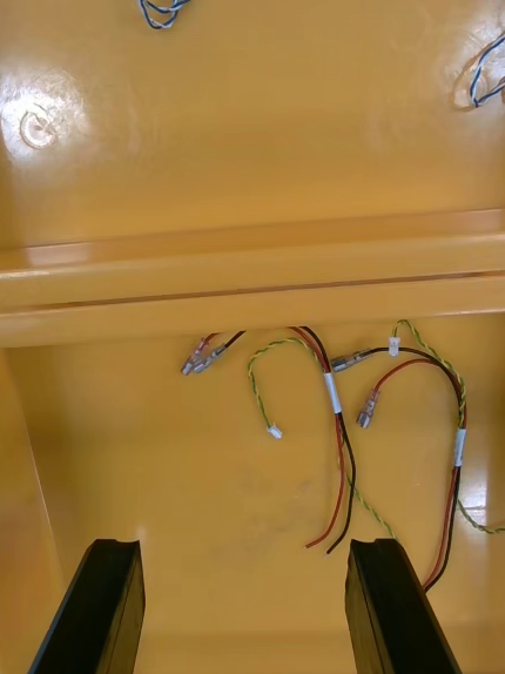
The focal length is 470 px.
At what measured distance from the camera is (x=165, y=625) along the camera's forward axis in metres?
0.31

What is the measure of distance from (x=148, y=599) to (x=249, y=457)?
12.7cm

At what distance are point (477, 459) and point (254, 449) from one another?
0.13 metres

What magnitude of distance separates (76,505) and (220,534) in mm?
91

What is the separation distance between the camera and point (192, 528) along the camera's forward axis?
28.8cm

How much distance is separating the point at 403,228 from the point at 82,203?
6.13 inches

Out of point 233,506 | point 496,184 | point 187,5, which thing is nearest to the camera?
point 187,5

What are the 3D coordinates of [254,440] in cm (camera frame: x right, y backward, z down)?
(0.1, -26.8, 6.0)

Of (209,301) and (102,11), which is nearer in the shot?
(209,301)

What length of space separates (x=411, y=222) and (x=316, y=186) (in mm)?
49

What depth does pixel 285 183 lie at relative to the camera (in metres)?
0.23

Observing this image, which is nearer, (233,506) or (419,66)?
(419,66)

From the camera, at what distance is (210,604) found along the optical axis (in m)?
0.30

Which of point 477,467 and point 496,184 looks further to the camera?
point 477,467

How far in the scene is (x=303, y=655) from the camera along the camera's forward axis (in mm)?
316

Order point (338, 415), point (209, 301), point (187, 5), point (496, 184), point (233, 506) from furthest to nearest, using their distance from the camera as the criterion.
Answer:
point (233, 506)
point (338, 415)
point (496, 184)
point (187, 5)
point (209, 301)

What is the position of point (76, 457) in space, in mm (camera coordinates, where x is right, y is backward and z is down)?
(-105, -275, 72)

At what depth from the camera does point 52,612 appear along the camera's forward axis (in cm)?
29.3

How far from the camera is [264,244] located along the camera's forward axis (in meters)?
0.19

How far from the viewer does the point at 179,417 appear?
0.870 ft

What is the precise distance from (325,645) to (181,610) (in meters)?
0.10

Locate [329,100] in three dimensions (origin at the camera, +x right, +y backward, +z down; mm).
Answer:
(36, -214, -111)

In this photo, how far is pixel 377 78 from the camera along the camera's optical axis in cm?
21.1
